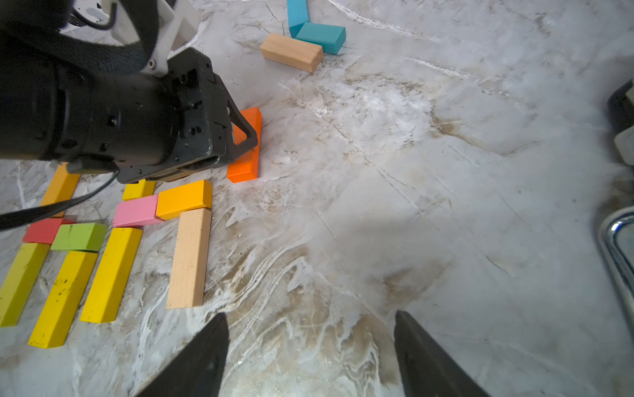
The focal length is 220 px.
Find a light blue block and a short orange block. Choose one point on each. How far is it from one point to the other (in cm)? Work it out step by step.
Light blue block: pixel (327, 36), depth ≈ 28.1 cm
Short orange block: pixel (243, 170), depth ≈ 23.7 cm
Offset across the image ≈ 18.6 cm
Depth offset = 28.1 - 23.7 = 4.4 cm
Distance = √(offset across the image² + depth offset²) = √(18.6² + 4.4²) = 19.1 cm
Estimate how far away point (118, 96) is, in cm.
11.4
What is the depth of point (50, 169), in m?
0.35
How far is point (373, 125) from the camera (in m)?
0.24
